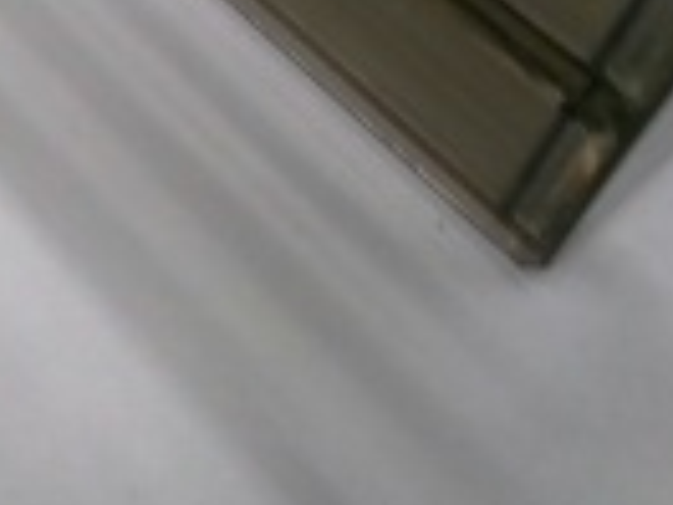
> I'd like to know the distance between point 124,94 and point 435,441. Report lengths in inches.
About 2.7 in
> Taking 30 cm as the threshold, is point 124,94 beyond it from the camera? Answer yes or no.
No
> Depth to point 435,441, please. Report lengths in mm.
About 151 mm
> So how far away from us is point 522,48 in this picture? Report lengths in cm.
About 13.8 cm
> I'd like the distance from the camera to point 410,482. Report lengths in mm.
About 148 mm
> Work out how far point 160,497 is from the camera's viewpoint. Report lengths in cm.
About 14.2 cm
